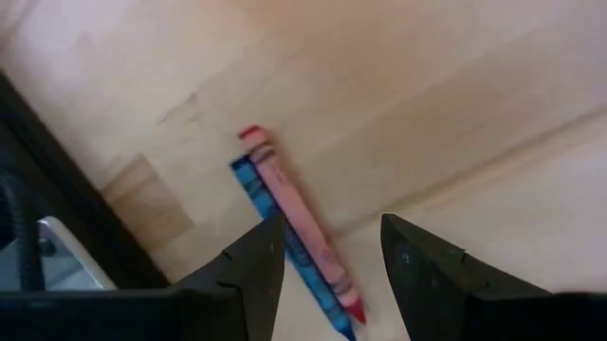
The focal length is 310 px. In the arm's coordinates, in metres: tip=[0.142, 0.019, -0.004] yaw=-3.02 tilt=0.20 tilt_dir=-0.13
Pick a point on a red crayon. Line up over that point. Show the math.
Red crayon: at (302, 222)
Going straight down, the gripper lands at: (337, 215)
Offset right in the image: about -0.014 m
Offset up in the image: about -0.003 m
Image right, in the arm's axes = (cos(yaw), sin(yaw)) = (cos(-3.02), sin(-3.02)) = (-0.993, -0.121)
Image up, in the arm's axes = (-sin(yaw), cos(yaw)) = (0.121, -0.993)
Move = offset right * image right + offset up * image up = -0.014 * (-0.993, -0.121) + (-0.003) * (0.121, -0.993) = (0.014, 0.005) m
Goal = tip + move = (0.142, 0.019) + (0.014, 0.005) = (0.156, 0.024) m
Distance to move = sqrt(0.014^2 + 0.005^2) = 0.015 m
Lined up to begin with (within 0.02 m)? 0.015 < 0.02, so yes
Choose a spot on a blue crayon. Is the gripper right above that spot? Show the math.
Blue crayon: at (299, 254)
Going straight down, the gripper lands at: (337, 215)
Offset right in the image: about -0.014 m
Offset up in the image: about -0.016 m
Image right, in the arm's axes = (cos(yaw), sin(yaw)) = (cos(-3.02), sin(-3.02)) = (-0.993, -0.121)
Image up, in the arm's axes = (-sin(yaw), cos(yaw)) = (0.121, -0.993)
Move = offset right * image right + offset up * image up = -0.014 * (-0.993, -0.121) + (-0.016) * (0.121, -0.993) = (0.012, 0.018) m
Goal = tip + move = (0.142, 0.019) + (0.012, 0.018) = (0.154, 0.037) m
Distance to move = sqrt(0.012^2 + 0.018^2) = 0.022 m
Lined up (within 0.02 m)? 0.022 >= 0.02, so no
